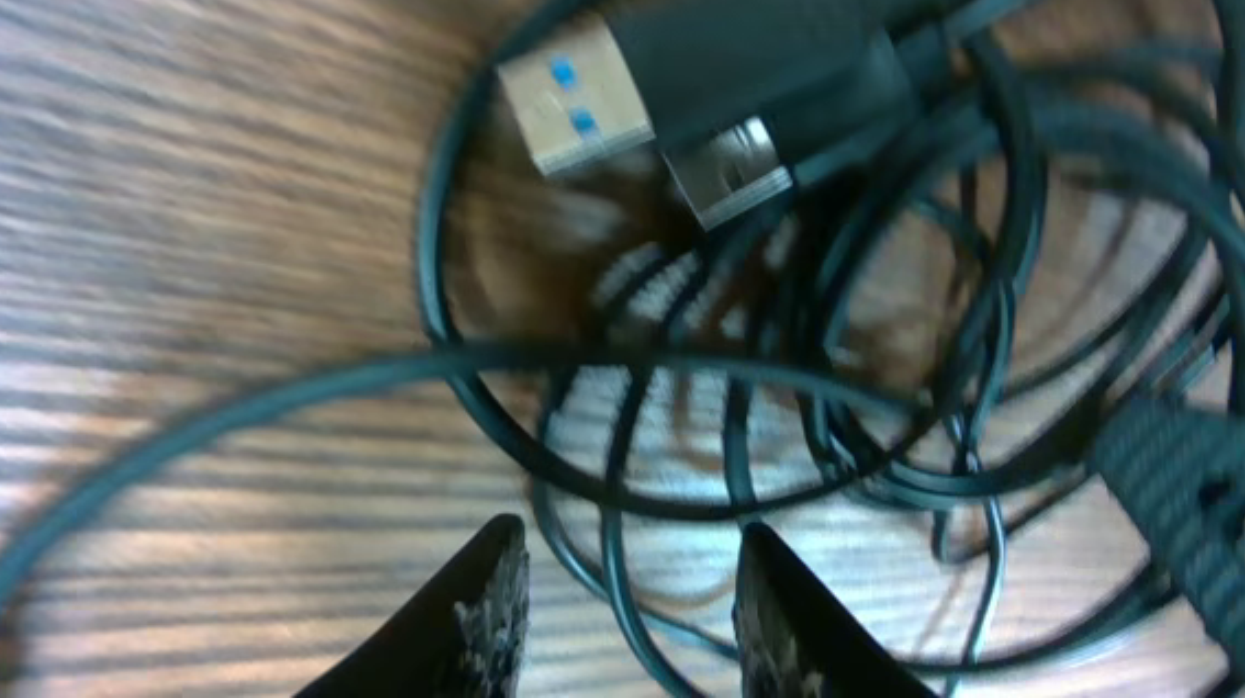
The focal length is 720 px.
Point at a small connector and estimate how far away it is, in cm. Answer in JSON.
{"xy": [567, 84], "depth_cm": 8.0}
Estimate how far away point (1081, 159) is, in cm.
12.7
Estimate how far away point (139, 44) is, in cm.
6.6
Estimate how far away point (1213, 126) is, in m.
0.12
